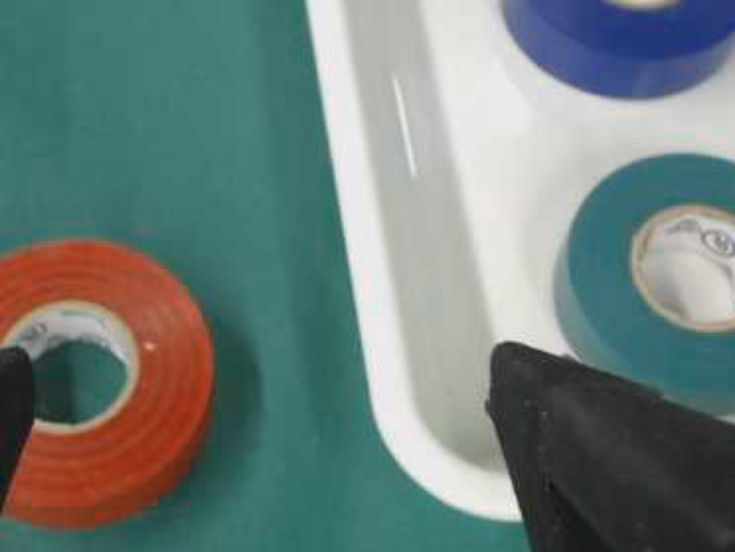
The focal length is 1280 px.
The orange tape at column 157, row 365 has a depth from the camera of 12.5in.
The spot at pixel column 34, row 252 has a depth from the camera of 13.0in.
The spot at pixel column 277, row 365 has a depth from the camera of 13.3in.
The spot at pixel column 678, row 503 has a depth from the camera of 3.9in.
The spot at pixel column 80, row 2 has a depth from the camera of 15.5in.
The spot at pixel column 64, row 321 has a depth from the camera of 13.0in.
